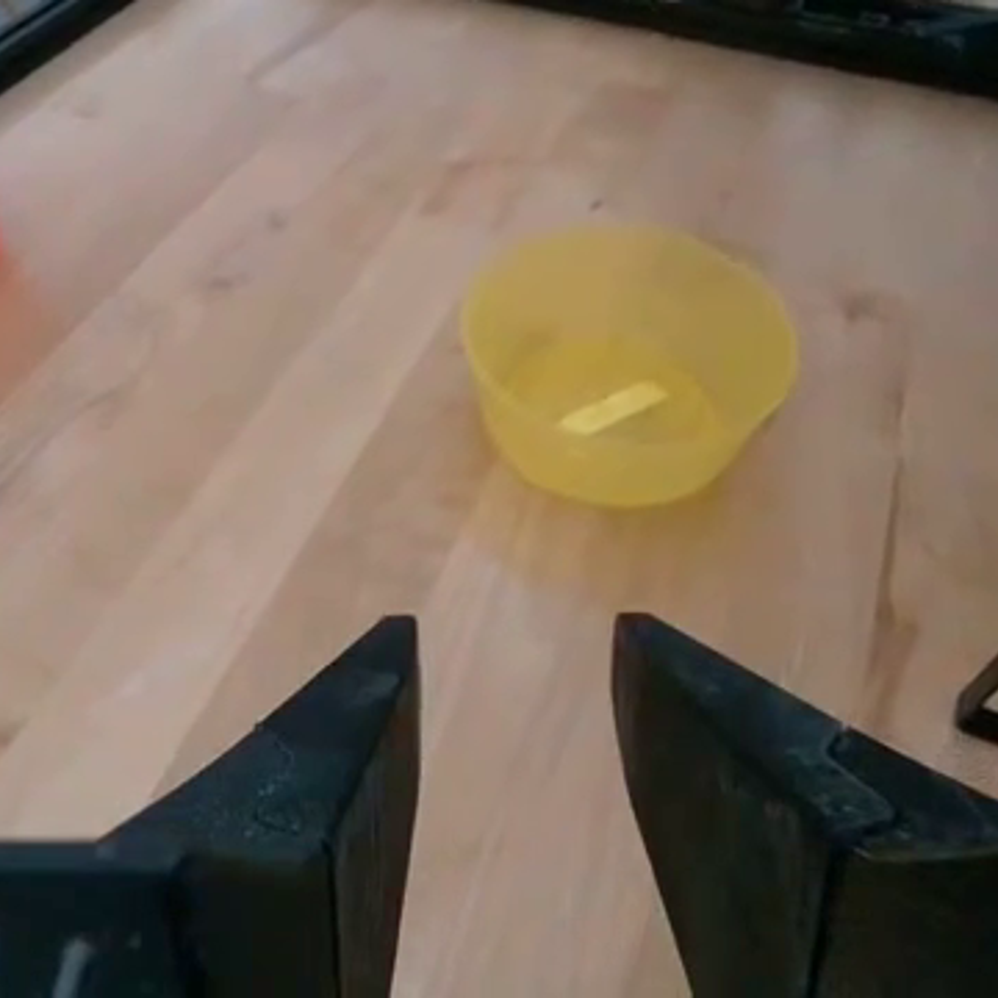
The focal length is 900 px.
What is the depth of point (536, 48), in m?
0.534
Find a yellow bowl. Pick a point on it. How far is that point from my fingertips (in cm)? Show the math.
Where the fingertips would meet: pixel (519, 666), depth ≈ 11.0 cm
Yellow bowl: pixel (625, 328), depth ≈ 36.7 cm
Forward = object depth - fingertip depth = 36.7 - 11.0 = 25.7 cm
Right of the fingertips ≈ 6.7 cm
Down from the fingertips ≈ -9.3 cm
Total distance = √(forward² + right² + down²) = √(25.7² + 6.7² + (-9.3)²) = 28.1 cm
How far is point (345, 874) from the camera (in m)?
0.063
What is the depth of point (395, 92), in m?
0.500
